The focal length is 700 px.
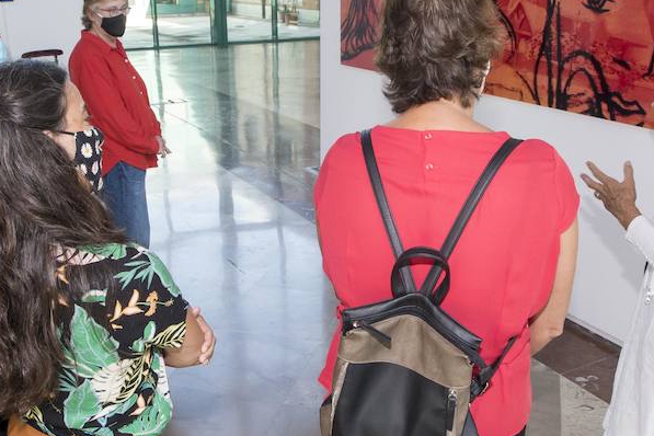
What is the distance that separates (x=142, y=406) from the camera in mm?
1419

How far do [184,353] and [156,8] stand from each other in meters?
17.2

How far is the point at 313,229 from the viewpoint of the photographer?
5709 mm

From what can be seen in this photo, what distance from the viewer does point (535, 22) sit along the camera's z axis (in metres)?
3.97

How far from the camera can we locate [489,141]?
1.39 meters

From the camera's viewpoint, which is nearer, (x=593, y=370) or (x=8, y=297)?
(x=8, y=297)

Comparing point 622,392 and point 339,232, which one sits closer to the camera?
point 339,232

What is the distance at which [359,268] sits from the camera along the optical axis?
4.81 ft

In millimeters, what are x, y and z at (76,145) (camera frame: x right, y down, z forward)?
(-529, -153, 1415)

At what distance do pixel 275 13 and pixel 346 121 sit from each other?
14.0m

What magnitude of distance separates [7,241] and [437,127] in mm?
861

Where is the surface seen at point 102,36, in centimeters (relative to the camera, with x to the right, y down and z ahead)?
(-124, -100, 370)

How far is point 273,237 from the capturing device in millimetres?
5510

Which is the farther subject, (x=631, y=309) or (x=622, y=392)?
(x=631, y=309)

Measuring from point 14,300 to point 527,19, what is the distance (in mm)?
3468

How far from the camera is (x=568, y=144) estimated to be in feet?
13.1

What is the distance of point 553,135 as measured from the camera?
408cm

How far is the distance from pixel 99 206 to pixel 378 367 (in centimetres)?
63

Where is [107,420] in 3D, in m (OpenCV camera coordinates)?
(-0.45, 0.41, 1.38)

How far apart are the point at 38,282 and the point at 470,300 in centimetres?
83

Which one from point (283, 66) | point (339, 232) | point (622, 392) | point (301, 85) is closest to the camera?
point (339, 232)

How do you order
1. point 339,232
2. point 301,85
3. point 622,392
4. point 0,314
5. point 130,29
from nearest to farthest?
point 0,314
point 339,232
point 622,392
point 301,85
point 130,29

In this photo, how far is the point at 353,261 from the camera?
1.47 meters
